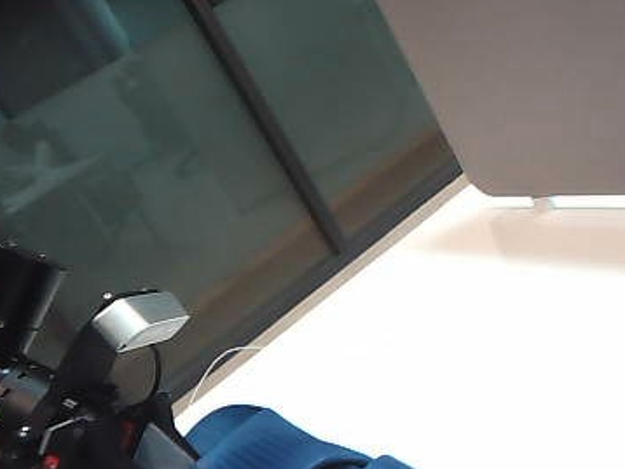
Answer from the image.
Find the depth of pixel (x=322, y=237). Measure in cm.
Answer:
I'd estimate 334.6cm.
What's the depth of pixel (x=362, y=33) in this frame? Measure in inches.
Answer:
It's 132.9in away.
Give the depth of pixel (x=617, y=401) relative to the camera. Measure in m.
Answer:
0.550m.
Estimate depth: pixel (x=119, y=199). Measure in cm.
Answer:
297.0cm or so.
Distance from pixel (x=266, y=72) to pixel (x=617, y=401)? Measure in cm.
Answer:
approx 278.7cm
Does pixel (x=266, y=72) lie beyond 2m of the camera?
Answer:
yes
